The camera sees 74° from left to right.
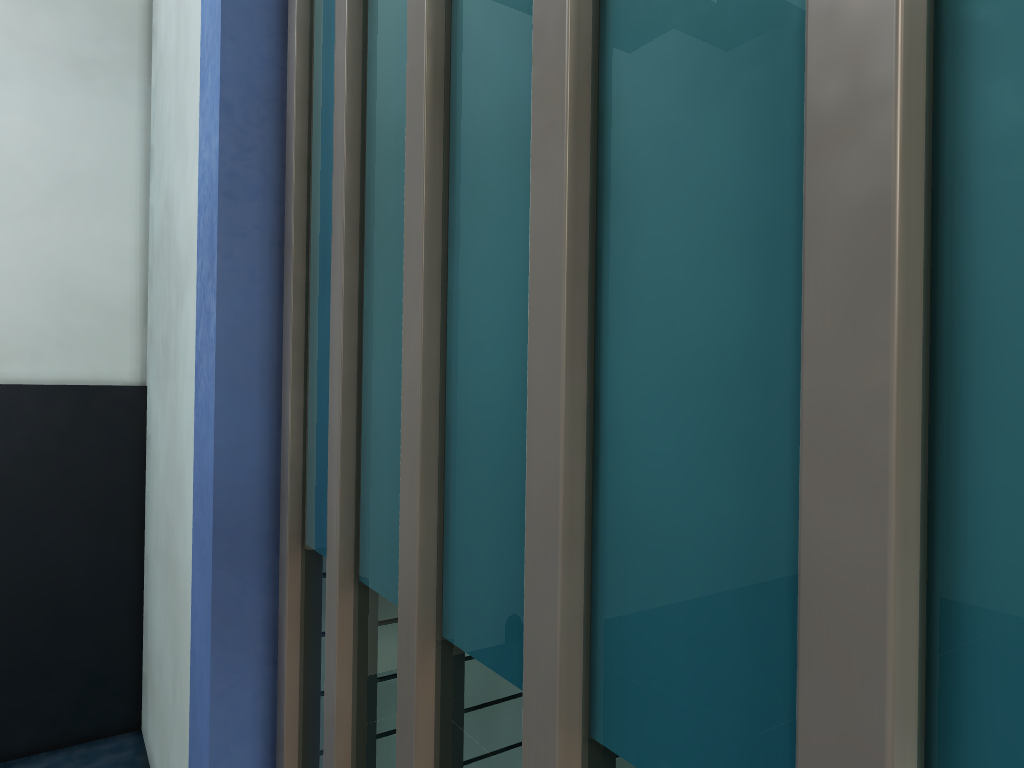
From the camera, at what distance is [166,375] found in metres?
1.449

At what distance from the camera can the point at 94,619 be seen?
1.709 m

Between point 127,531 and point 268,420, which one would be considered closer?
point 268,420

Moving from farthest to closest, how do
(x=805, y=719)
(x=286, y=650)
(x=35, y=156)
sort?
(x=35, y=156)
(x=286, y=650)
(x=805, y=719)

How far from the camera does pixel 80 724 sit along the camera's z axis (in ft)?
5.556

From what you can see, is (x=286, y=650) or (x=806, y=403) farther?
(x=286, y=650)

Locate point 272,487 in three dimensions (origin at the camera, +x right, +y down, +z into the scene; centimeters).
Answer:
(-36.7, 15.9, 103.6)

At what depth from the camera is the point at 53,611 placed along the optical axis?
65.39 inches

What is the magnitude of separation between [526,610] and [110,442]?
1615mm

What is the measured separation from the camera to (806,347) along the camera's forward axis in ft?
1.007

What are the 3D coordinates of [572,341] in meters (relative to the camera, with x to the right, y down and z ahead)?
(0.041, -0.029, 0.460)

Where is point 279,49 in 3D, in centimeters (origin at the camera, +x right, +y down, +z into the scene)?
(-35.7, -51.4, 103.8)

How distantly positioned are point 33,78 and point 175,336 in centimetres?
87.7

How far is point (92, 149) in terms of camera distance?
171.8 cm

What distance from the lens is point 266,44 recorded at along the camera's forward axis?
102.7 centimetres

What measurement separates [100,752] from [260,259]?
4.626 ft

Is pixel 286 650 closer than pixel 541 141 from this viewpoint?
No

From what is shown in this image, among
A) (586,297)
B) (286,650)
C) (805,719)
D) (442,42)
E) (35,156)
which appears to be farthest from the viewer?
(35,156)

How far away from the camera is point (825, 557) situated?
298 millimetres

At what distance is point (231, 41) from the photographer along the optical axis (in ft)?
3.279

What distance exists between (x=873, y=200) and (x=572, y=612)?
0.314m

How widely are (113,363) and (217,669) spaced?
107.1 centimetres

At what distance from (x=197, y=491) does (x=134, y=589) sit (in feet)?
2.900
